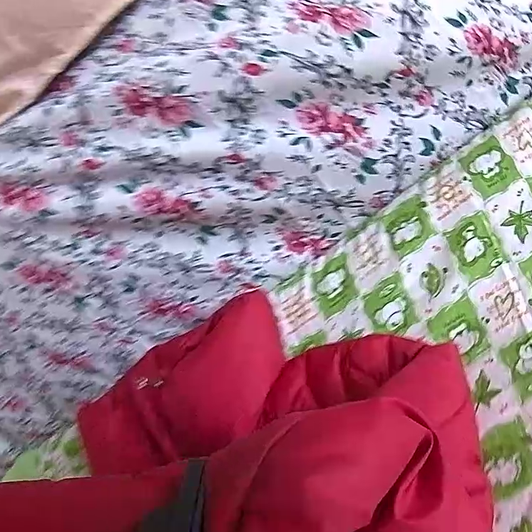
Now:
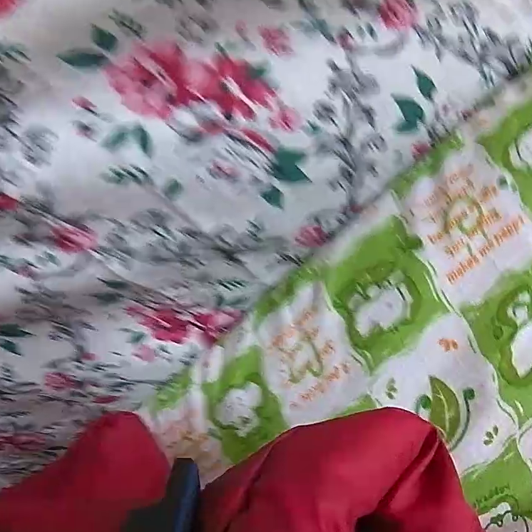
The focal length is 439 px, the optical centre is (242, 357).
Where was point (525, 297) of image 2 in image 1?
[471, 227]
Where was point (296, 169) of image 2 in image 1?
[372, 167]
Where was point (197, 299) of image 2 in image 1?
[315, 229]
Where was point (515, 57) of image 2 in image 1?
[486, 119]
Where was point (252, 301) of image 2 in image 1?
[343, 234]
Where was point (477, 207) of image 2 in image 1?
[453, 189]
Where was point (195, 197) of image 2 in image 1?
[326, 173]
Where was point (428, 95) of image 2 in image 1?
[437, 138]
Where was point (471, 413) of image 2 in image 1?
[445, 279]
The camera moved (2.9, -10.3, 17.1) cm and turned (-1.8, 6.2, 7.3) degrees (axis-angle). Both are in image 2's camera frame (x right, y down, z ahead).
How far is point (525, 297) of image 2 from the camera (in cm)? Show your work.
Match in image 1: (471, 227)
Lens distortion: too large to triangulate
Estimated depth ~ 12.3 cm
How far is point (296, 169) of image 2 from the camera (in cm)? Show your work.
Match in image 1: (372, 167)
Lens distortion: too large to triangulate
Estimated depth ~ 15.3 cm
